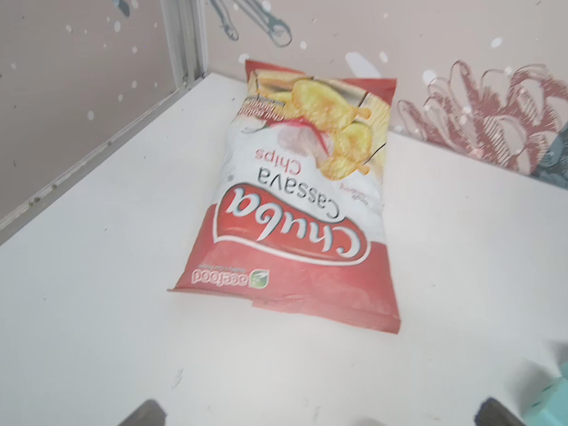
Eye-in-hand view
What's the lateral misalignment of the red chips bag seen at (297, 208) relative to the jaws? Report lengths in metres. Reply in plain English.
Should be 0.014m left.

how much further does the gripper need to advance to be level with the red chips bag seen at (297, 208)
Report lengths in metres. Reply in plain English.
Roughly 0.200m.

